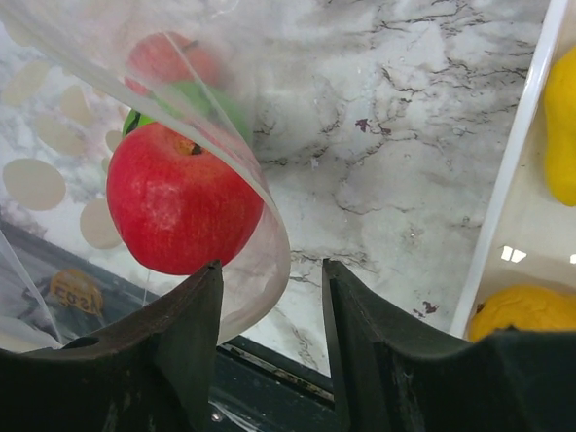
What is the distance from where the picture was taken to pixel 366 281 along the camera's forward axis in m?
0.29

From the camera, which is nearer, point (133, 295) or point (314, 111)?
point (314, 111)

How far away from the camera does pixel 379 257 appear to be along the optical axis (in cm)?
27.8

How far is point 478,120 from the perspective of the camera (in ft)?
0.75

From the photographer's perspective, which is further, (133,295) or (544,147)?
(133,295)

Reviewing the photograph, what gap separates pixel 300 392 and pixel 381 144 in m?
0.23

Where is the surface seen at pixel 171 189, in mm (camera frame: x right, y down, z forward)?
(-50, -11, 163)

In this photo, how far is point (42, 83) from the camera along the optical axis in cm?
43.3

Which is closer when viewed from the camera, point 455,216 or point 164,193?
point 164,193

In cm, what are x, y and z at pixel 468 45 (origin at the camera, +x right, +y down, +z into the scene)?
(10.6, -10.0, 22.3)

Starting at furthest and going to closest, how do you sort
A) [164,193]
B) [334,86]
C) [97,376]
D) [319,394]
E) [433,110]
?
1. [319,394]
2. [334,86]
3. [433,110]
4. [164,193]
5. [97,376]

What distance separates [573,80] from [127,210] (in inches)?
7.89

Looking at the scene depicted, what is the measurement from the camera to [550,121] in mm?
180

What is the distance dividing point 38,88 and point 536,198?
0.51m

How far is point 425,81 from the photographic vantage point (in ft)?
0.78

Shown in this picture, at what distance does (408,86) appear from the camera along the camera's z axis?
24.4 cm

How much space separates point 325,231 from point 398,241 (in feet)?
0.18

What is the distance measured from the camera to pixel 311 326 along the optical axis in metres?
0.32

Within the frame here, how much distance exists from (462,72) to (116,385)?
24.1 centimetres

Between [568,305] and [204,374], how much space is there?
180 millimetres

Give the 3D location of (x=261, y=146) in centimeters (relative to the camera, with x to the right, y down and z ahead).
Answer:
(-2.1, -5.6, 30.7)

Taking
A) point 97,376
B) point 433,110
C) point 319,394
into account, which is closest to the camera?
point 97,376

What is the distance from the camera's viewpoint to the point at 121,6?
0.35 meters
